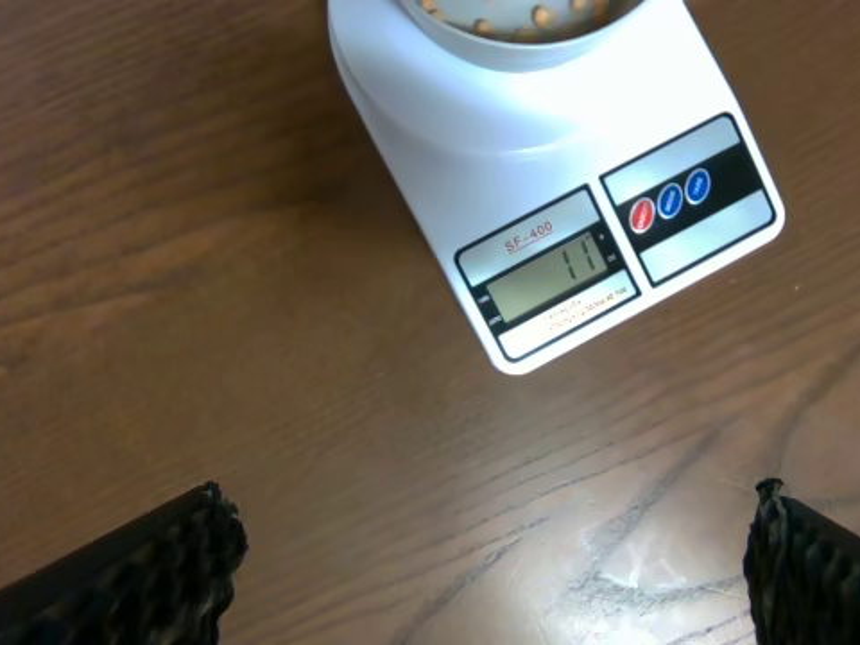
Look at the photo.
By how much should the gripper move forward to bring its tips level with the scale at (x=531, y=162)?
0.187 m
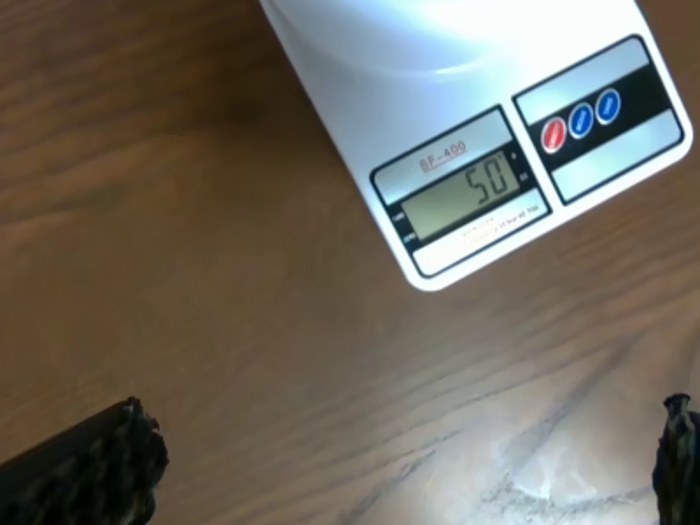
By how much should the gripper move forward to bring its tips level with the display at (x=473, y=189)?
0.170 m
